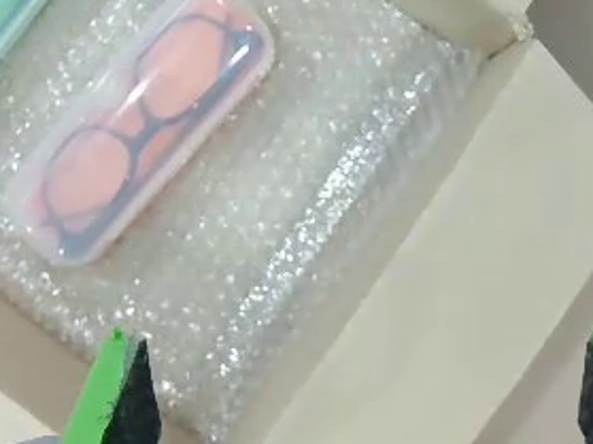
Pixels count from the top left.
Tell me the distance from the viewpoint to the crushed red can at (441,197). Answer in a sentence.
There isn't a crushed red can in this view.

